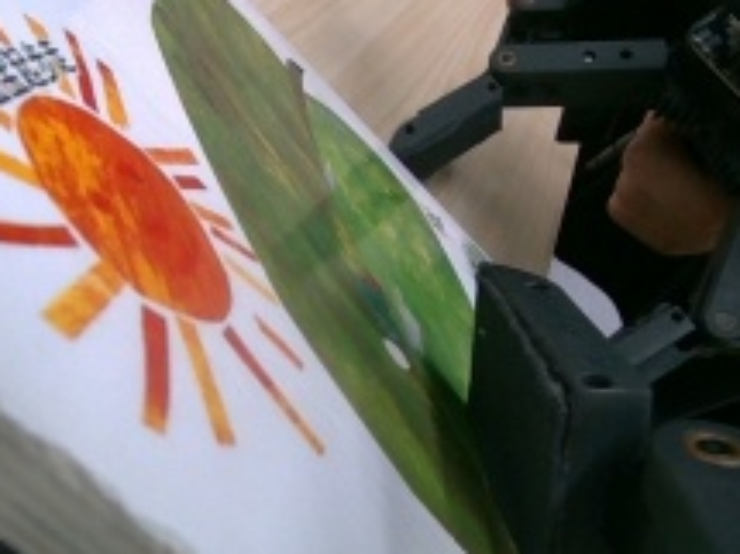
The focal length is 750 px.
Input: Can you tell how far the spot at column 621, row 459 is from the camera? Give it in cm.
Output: 7.8 centimeters.
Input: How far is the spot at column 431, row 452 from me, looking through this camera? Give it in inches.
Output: 3.6 inches.
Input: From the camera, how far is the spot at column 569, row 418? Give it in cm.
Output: 7.7 centimeters.
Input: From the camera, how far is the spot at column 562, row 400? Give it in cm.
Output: 7.8 centimeters.
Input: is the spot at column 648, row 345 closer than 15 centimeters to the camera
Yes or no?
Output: No.
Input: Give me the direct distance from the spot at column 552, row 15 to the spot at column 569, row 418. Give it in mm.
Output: 196 millimeters.
